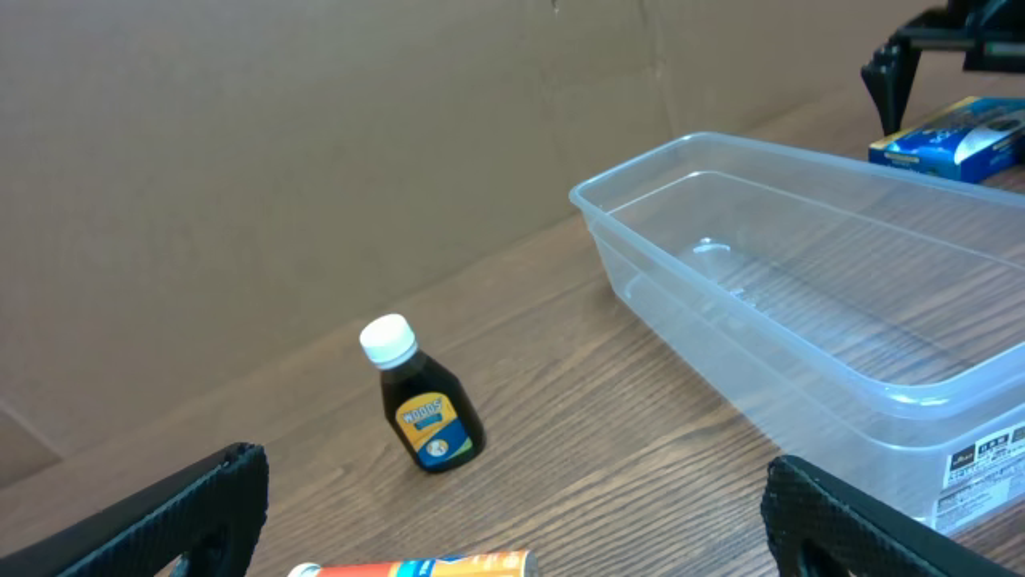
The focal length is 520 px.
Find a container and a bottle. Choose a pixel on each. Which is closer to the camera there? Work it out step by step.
Container: pixel (820, 270), depth ≈ 36.8 cm
Bottle: pixel (433, 417), depth ≈ 32.6 cm
Comparison: 32.6 < 36.8
Closer to the camera: bottle
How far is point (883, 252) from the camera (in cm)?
31.3
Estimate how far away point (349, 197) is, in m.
0.559
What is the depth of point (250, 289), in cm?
56.5
